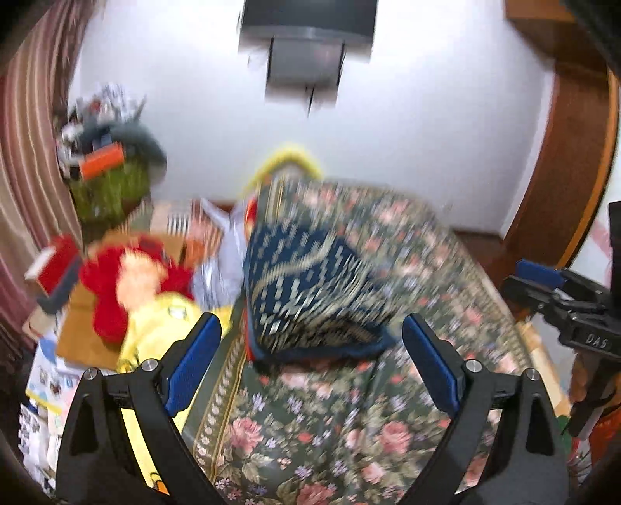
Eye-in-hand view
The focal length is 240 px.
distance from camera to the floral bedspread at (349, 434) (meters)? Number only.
0.286
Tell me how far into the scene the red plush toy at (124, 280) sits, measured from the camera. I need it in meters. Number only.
0.390
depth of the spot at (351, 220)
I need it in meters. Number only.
0.710
